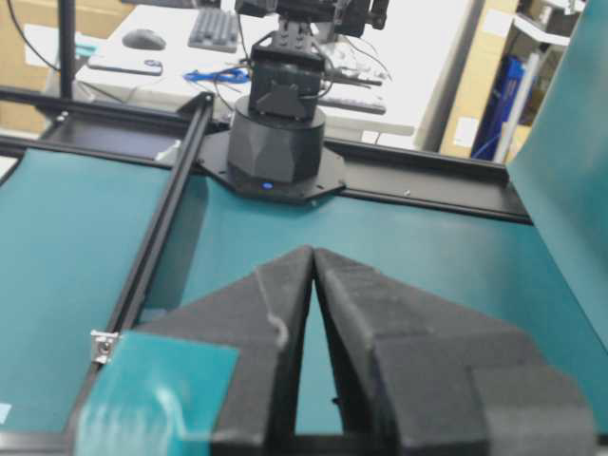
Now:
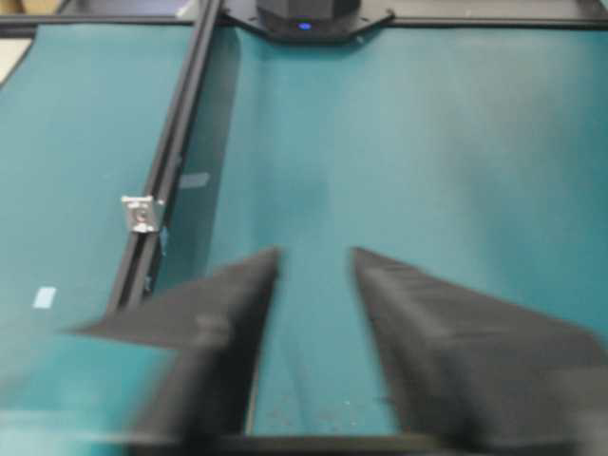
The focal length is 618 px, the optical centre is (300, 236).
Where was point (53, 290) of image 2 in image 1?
[8, 406]
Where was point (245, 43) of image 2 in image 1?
[213, 192]
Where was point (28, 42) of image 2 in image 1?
[15, 161]
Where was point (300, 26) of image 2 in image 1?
[263, 185]
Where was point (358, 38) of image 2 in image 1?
[312, 202]
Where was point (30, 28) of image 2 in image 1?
[20, 150]
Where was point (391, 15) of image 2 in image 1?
[343, 186]
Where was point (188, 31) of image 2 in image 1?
[165, 174]
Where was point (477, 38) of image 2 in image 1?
[414, 216]
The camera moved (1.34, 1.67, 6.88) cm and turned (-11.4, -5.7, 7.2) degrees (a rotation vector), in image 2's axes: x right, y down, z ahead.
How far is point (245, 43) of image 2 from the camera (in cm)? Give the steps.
Match in image 1: (213, 192)
Lens distortion: small
Corrected for the turn = (213, 192) rotated by (11.4, 5.7, -7.2) degrees = (260, 74)
Parallax in y = 74 - 43 = 31 px
Pixels from centre = 74 - 236 = -162 px
Depth = (focal length * move down - pixels from centre * move ahead) / parallax = (618 * 1.67 - (-162) * 6.88) / 31 = (1032.06 - (-1114.56)) / 31 = 2146.62 / 31 = 69.2 cm
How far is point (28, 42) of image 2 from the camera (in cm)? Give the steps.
Match in image 1: (15, 161)
Lens distortion: small
Corrected for the turn = (15, 161) rotated by (11.4, 5.7, -7.2) degrees = (63, 71)
Parallax in x = 63 - 28 = 35 px
Pixels from centre = 63 - 300 = -237 px
Depth = (focal length * move right - pixels from centre * move ahead) / parallax = (618 * 1.34 - (-237) * 6.88) / 35 = (828.12 - (-1630.56)) / 35 = 2458.68 / 35 = 70.2 cm
